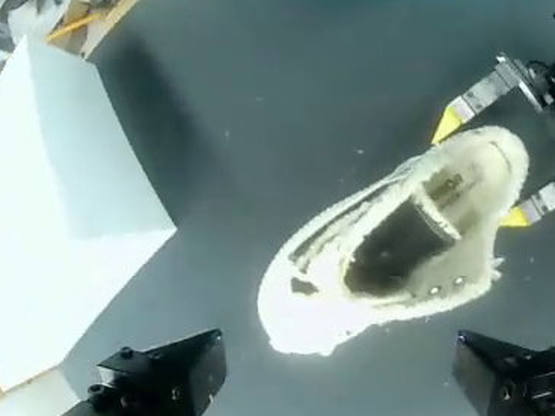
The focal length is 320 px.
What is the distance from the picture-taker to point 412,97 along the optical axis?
0.869 ft

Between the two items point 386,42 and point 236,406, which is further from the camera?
point 236,406

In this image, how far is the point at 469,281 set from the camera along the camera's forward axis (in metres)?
0.17

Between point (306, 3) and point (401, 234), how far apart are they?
0.27m

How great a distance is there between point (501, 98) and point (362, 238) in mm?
210

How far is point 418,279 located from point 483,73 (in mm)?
217

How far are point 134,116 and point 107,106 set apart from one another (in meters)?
0.05

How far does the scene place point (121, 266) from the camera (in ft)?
0.98

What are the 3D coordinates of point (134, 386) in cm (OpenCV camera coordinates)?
(-3.7, 4.2, 6.4)

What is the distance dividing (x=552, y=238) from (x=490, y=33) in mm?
223

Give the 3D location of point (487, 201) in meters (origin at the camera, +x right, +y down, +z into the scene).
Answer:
(0.169, -0.008, 0.219)

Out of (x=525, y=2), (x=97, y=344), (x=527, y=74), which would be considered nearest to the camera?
(x=527, y=74)

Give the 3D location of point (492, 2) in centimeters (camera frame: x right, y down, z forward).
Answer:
(22.1, -23.7, 23.8)

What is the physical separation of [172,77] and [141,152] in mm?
93

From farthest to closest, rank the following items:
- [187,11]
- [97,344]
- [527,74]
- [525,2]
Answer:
1. [97,344]
2. [187,11]
3. [525,2]
4. [527,74]

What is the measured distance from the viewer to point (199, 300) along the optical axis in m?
0.32

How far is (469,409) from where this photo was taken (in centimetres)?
24.1

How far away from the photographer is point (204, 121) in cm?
32.3

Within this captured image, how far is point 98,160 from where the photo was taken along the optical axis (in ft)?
0.91

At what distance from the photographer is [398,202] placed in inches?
7.13

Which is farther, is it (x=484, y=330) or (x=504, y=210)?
(x=484, y=330)

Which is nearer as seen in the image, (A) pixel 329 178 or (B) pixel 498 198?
(B) pixel 498 198

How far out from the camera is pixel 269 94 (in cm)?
30.4
